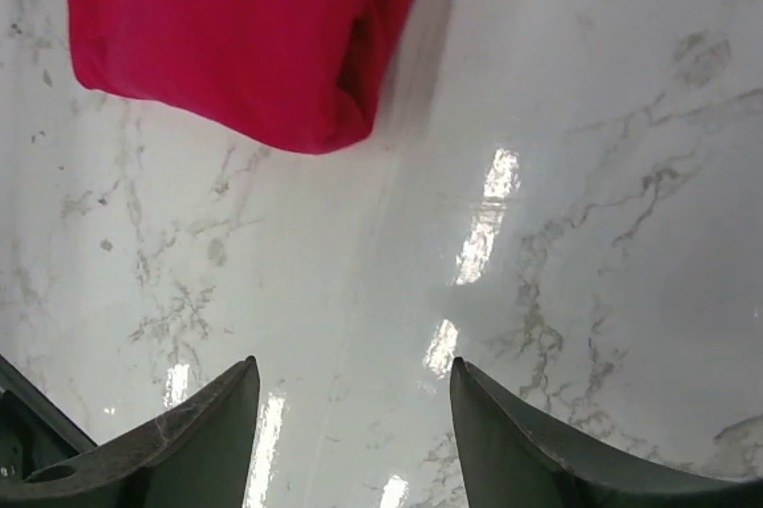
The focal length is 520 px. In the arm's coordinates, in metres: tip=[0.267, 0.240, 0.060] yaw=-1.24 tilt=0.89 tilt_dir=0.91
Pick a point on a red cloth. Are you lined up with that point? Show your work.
Red cloth: pixel (277, 61)
Spot straight below the gripper: (428, 342)
Offset right in the picture: about -0.039 m
Offset up in the picture: about 0.095 m
Picture right, in the arm's axes = (cos(yaw), sin(yaw)) = (cos(-1.24), sin(-1.24)) = (0.325, -0.946)
Picture up, in the arm's axes = (-sin(yaw), cos(yaw)) = (0.946, 0.325)
Move = offset right * picture right + offset up * picture up = -0.039 * (0.325, -0.946) + 0.095 * (0.946, 0.325) = (0.077, 0.068) m
Target = tip + move = (0.267, 0.240) + (0.077, 0.068) = (0.344, 0.308) m
Distance to move = sqrt(0.077^2 + 0.068^2) = 0.103 m
Lined up (within 0.02 m)? 0.103 >= 0.02, so no
